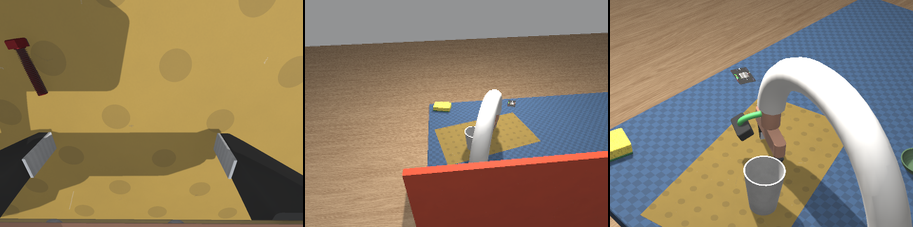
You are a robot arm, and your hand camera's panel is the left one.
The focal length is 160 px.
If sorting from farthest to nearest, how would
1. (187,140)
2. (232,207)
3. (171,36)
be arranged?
(232,207) > (187,140) > (171,36)

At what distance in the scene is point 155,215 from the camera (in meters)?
0.142

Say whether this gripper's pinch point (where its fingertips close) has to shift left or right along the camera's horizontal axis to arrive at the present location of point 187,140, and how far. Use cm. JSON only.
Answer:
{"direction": "right", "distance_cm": 3.3}

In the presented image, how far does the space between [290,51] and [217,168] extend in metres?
0.082

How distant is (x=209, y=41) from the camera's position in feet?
0.249

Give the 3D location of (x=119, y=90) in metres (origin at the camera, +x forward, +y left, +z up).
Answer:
(0.087, 0.017, 0.012)

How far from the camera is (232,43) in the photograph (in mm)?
76

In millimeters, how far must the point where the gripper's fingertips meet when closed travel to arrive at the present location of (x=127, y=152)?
16

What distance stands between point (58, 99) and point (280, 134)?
13.5cm

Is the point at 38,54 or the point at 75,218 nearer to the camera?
the point at 38,54

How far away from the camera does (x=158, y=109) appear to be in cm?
9.2

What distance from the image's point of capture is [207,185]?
0.409ft

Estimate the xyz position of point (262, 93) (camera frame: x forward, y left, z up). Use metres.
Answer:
(0.089, -0.061, 0.011)

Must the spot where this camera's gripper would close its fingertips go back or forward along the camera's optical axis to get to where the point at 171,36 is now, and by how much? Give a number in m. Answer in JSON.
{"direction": "back", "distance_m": 0.022}

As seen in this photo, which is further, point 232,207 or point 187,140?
point 232,207

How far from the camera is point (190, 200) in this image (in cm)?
13.3

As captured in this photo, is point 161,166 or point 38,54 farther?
point 161,166

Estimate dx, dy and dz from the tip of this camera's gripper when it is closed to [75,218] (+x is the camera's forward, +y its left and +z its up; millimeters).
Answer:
(46, 57, -76)

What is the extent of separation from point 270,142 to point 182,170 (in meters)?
0.060

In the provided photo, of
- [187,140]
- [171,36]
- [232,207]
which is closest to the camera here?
[171,36]

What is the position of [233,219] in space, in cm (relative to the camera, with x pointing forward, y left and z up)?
(14.7, -7.5, -9.6)

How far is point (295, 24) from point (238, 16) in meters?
0.027

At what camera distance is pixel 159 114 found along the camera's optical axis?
0.094m

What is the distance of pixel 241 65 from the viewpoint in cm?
8.1

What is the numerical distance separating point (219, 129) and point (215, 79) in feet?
0.107

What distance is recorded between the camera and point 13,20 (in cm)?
7.1
